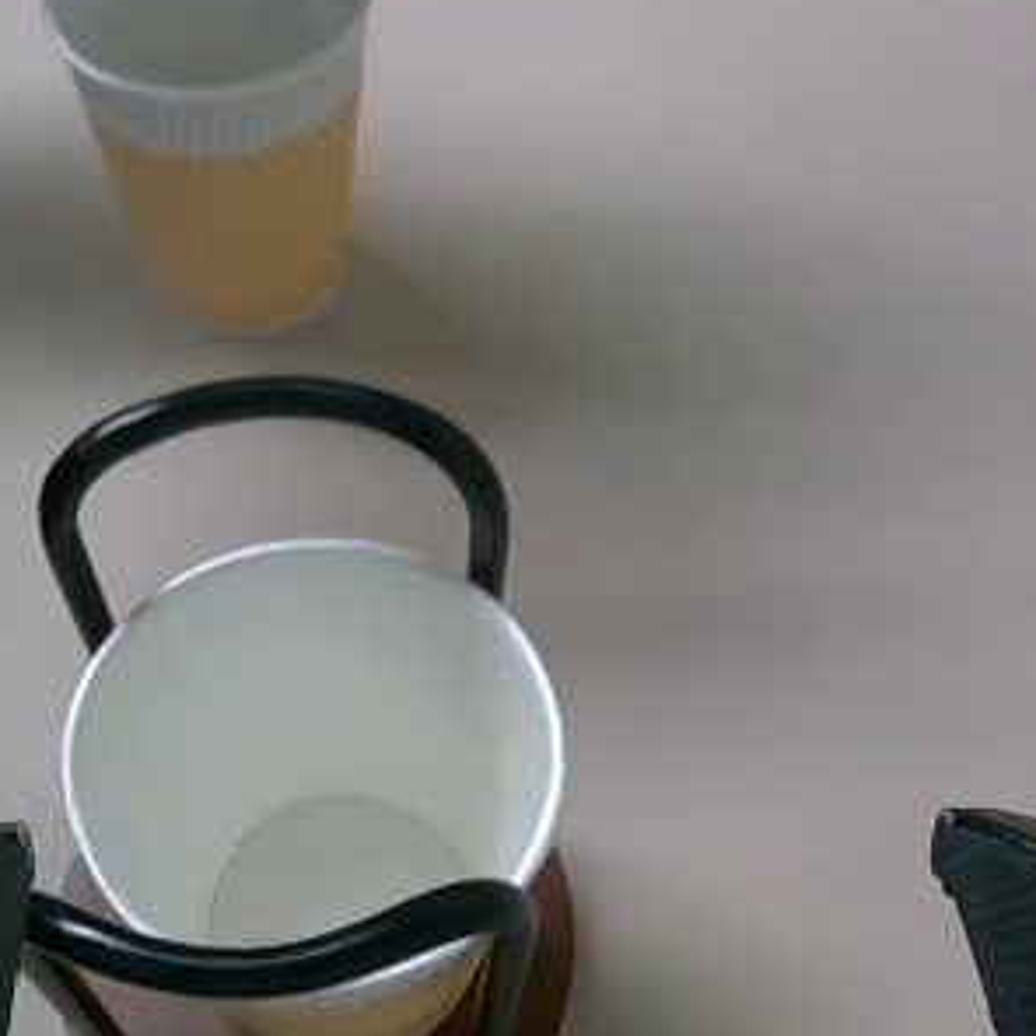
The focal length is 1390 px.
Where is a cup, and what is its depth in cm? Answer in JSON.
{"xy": [208, 12], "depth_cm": 33.4}
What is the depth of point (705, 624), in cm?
30.8
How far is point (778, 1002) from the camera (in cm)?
26.9
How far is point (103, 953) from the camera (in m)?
0.166
